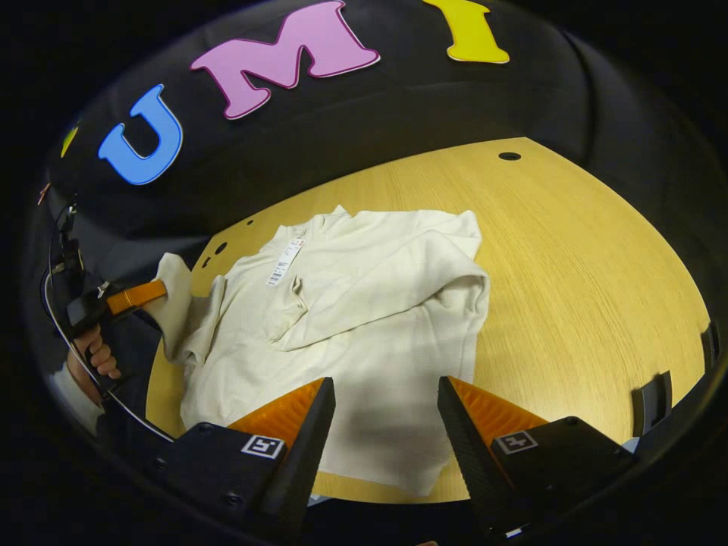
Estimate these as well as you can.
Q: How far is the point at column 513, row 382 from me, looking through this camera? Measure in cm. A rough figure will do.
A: It's 17 cm away.
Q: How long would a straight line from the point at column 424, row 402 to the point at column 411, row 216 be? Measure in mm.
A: 310 mm
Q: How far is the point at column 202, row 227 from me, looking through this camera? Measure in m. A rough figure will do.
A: Estimated at 0.70 m.
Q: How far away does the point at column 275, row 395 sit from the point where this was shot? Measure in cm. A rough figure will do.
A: The point at column 275, row 395 sits about 26 cm away.
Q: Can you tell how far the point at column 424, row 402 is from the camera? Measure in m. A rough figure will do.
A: Roughly 0.19 m from the viewpoint.
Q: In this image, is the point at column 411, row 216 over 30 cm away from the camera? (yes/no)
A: yes
